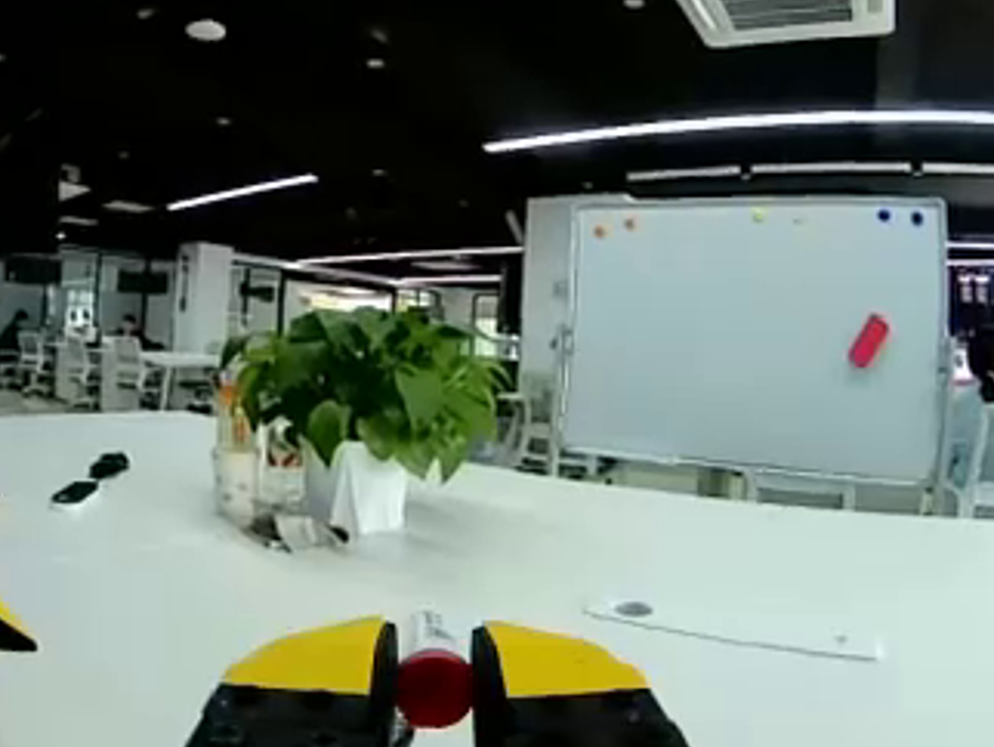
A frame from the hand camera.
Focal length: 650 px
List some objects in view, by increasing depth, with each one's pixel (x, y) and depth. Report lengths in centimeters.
1. green potted plant: [375, 399], 76.9 cm
2. whiteboard: [794, 334], 120.0 cm

